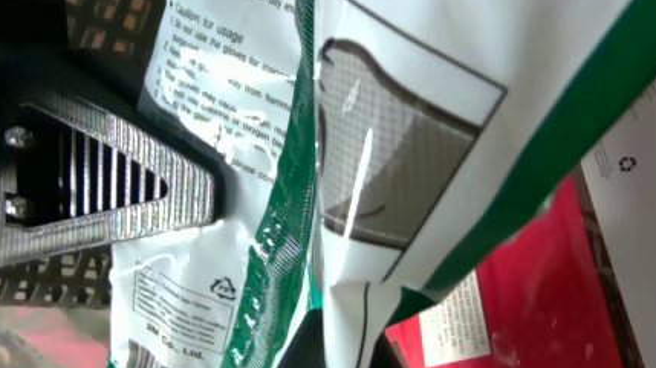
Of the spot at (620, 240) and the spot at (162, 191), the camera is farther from the spot at (620, 240).
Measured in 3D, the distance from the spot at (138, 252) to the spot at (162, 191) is 2.5 cm.
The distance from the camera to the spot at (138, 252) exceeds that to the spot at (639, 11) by 7.3 cm.
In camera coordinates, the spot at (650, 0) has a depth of 6.2 cm.
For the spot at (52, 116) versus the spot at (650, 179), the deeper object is the spot at (650, 179).
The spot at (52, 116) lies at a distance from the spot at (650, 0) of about 13.4 cm.
